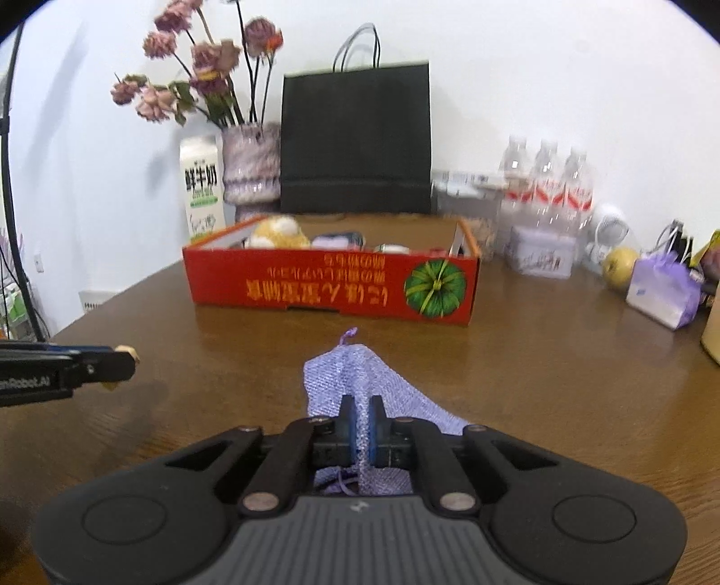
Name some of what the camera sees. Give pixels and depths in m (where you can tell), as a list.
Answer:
- small tin [542,254]: 0.453 m
- lilac woven pouch [360,383]

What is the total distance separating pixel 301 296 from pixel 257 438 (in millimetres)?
262

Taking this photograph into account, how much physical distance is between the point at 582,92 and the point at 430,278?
21.28 inches

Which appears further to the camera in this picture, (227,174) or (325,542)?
(227,174)

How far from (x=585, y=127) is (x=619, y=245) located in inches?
9.27

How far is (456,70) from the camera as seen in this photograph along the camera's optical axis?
1.505 ft

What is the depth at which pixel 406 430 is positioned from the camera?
9.7cm

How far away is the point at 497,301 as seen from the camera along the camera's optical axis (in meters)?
0.373

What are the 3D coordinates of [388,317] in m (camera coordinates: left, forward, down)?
(-0.026, 0.331, -0.006)

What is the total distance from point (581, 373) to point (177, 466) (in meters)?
0.290

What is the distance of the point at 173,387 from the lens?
231mm

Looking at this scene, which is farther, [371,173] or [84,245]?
[84,245]

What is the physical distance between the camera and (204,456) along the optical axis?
7.2cm

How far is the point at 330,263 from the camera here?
12.29 inches

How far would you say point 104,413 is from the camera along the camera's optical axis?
0.195 m

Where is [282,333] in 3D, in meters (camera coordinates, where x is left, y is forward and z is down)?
(0.075, 0.308, 0.008)

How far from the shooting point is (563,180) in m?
0.479
